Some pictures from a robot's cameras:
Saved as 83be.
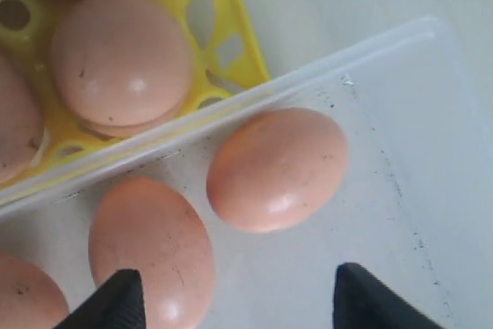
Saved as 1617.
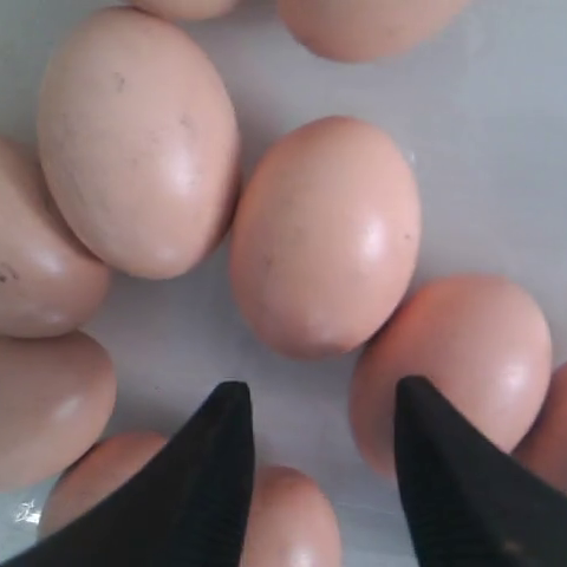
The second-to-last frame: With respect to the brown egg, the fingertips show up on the right side of the frame.
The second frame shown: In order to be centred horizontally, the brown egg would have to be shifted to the right.
